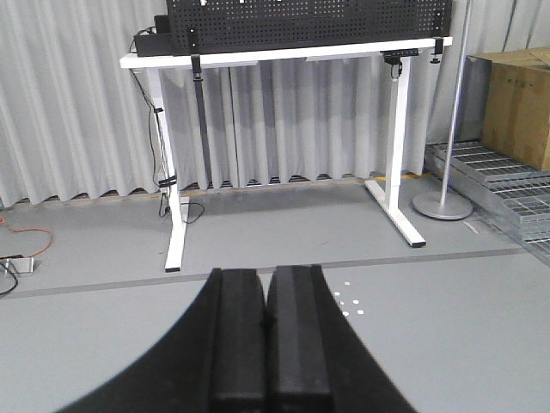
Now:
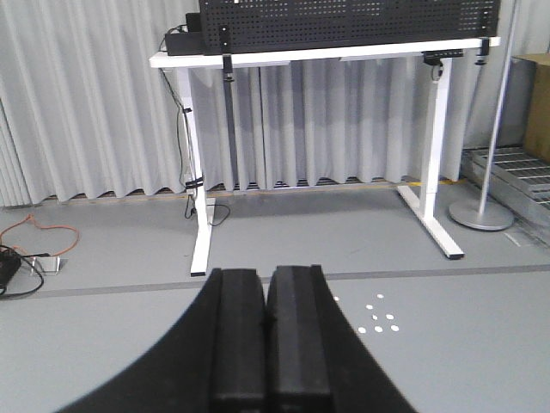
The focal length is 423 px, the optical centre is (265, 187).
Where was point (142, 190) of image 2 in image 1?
[115, 191]
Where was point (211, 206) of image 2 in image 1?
[185, 204]
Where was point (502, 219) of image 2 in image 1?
[462, 209]
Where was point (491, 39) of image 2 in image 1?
[444, 38]
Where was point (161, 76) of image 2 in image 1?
[131, 76]
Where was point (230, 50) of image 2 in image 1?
[199, 51]
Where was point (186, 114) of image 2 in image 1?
[158, 113]
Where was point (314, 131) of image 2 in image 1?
[285, 129]
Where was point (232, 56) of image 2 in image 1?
[201, 56]
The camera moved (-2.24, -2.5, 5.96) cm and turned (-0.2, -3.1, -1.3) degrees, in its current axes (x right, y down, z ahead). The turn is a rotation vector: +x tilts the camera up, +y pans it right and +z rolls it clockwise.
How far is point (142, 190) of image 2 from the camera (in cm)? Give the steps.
Same point in image 1: (115, 191)
Lens distortion: small
Corrected for the turn = (115, 191) rotated by (0.2, 3.1, 1.3) degrees = (140, 186)
Parallax in y = 186 - 190 = -4 px, too small to triangulate
Depth by eye ≈ 240.5 cm
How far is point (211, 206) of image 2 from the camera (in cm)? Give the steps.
Same point in image 1: (185, 204)
Lens distortion: small
Corrected for the turn = (185, 204) rotated by (0.2, 3.1, 1.3) degrees = (208, 201)
Parallax in y = 201 - 206 = -5 px, too small to triangulate
Depth by eye ≈ 219.6 cm
